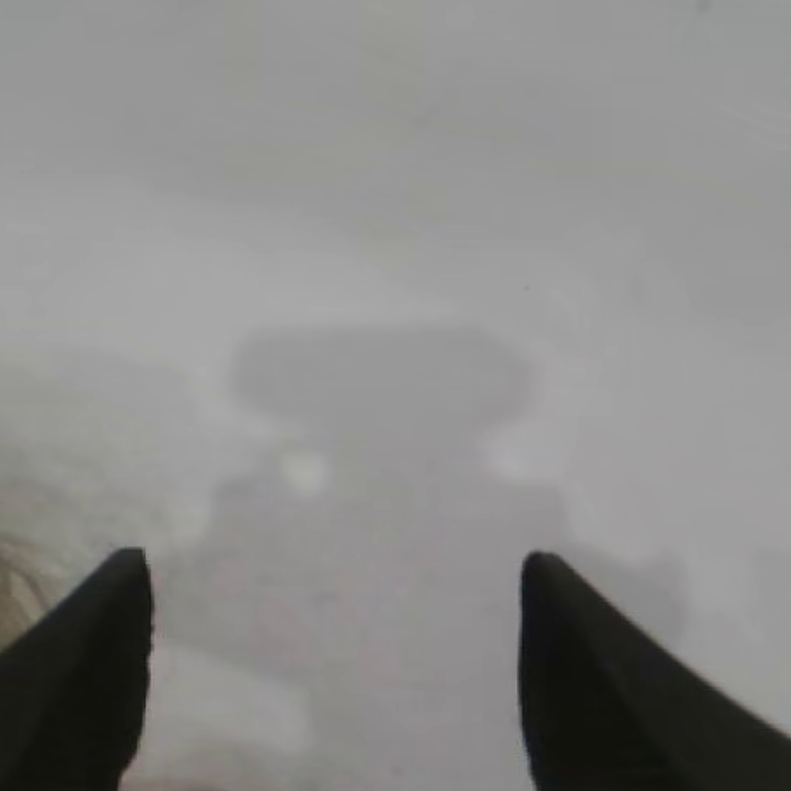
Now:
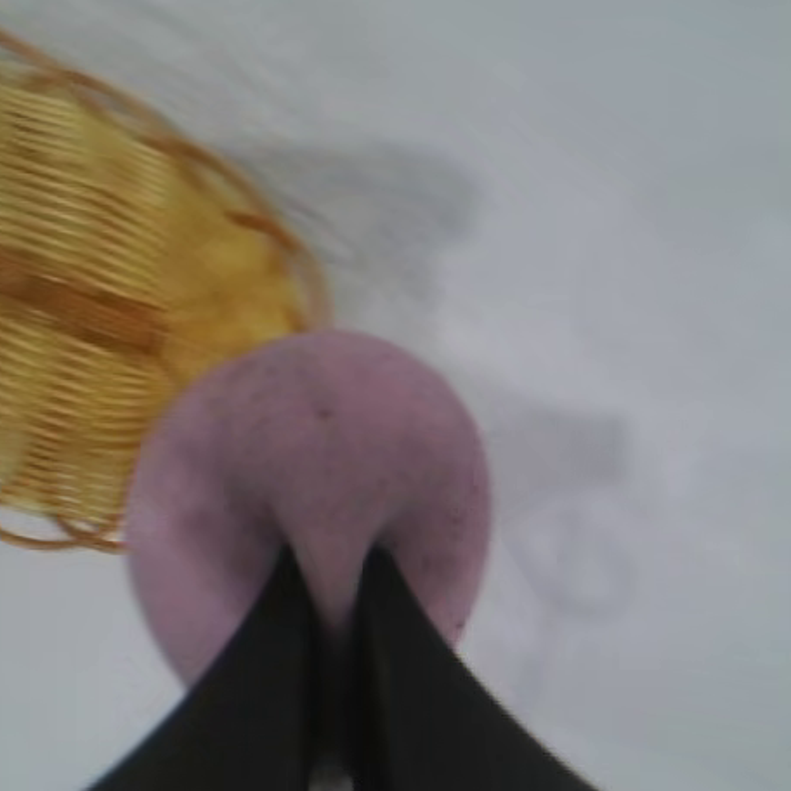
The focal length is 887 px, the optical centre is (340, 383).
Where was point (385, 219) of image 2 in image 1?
[77, 559]
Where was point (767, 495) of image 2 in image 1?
hidden
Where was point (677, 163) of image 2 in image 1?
[344, 437]
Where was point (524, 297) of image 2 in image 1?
[231, 603]
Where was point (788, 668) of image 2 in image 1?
out of view
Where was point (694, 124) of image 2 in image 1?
[350, 397]
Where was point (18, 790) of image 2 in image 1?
out of view
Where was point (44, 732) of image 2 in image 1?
out of view
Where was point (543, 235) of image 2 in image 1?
[234, 536]
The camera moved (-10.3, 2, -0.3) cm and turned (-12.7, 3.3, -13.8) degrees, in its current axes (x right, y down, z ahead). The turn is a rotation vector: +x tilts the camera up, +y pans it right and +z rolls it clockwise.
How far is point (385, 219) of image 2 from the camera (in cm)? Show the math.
In image 1: (77, 559)
Lens distortion: small
With the camera's turn undone = (77, 559) rotated by (12.7, -3.3, 13.8) degrees = (13, 289)
Parallax in x = 13 - 385 = -372 px
Pixels from centre = 13 - 340 = -327 px
Depth = (focal length * move right - pixels from centre * move ahead) / parallax = (887 * (-10.3) - (-327) * (-0.3)) / (-372) = (-9136.1 - 98.1) / (-372) = -9234.2 / (-372) = 24.8 cm
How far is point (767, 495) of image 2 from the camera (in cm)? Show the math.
In image 1: hidden, so can't triangulate
Depth ≈ 25.7 cm
